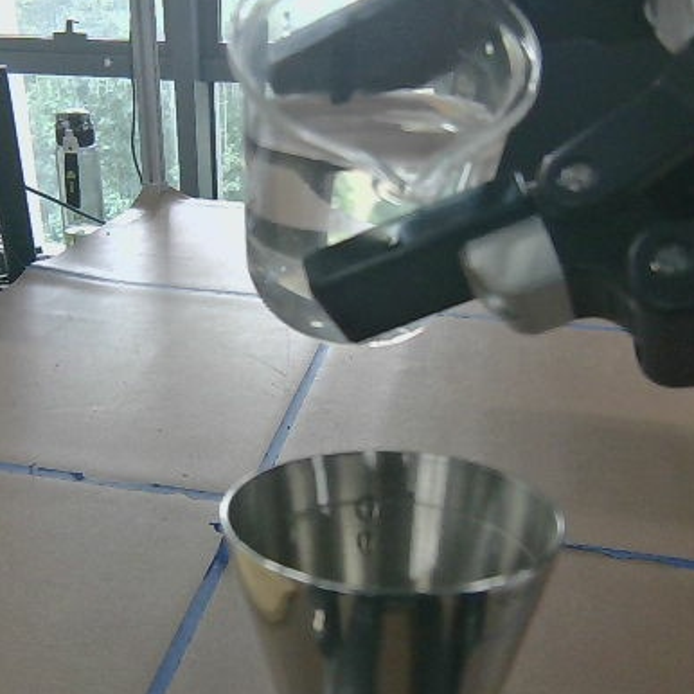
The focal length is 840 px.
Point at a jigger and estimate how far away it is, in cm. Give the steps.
Position in the image: (416, 657)
Edge pixels: (252, 617), (529, 617)
Size in pixels = 529 − 252 = 277 px
Actual size ≈ 6.4 cm
Distance from the camera = focal length × actual size / size in pixels = 840 × 6.4 / 277 = 19.4 cm
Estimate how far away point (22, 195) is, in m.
1.103
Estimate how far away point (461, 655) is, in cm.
18.2
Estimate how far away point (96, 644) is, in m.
0.483
